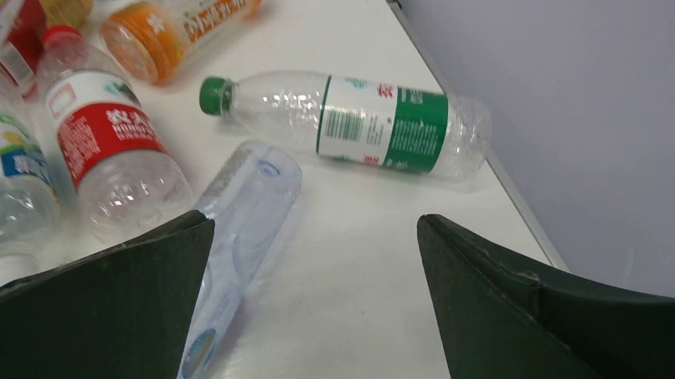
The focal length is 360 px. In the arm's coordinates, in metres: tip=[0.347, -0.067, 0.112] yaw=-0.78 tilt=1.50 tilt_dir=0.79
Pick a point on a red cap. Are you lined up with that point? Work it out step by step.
Red cap: pixel (59, 31)
Where the gripper would land, going straight down: (304, 302)
Error right in the image ≈ -0.222 m
Error up in the image ≈ 0.210 m
Image right, in the arm's axes = (cos(yaw), sin(yaw)) = (cos(-0.78), sin(-0.78)) = (0.711, -0.703)
Image up, in the arm's axes = (-sin(yaw), cos(yaw)) = (0.703, 0.711)
Move = error right × image right + error up × image up = -0.222 × (0.711, -0.703) + 0.210 × (0.703, 0.711) = (-0.010, 0.305) m
New position = tip + move = (0.347, -0.067) + (-0.010, 0.305) = (0.337, 0.238) m
Distance to move = √((-0.010)² + 0.305²) = 0.305 m
Lined up (within 0.02 m)? 0.305 ≥ 0.02, so no
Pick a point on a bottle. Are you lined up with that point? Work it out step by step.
Bottle: pixel (133, 191)
Where the gripper would land, going straight down: (304, 302)
Error right in the image ≈ -0.107 m
Error up in the image ≈ 0.047 m
Image right, in the arm's axes = (cos(yaw), sin(yaw)) = (cos(-0.78), sin(-0.78)) = (0.711, -0.703)
Image up, in the arm's axes = (-sin(yaw), cos(yaw)) = (0.703, 0.711)
Move = error right × image right + error up × image up = -0.107 × (0.711, -0.703) + 0.047 × (0.703, 0.711) = (-0.043, 0.109) m
New position = tip + move = (0.347, -0.067) + (-0.043, 0.109) = (0.304, 0.042) m
Distance to move = √((-0.043)² + 0.109²) = 0.117 m
Lined up (within 0.02 m)? 0.117 ≥ 0.02, so no
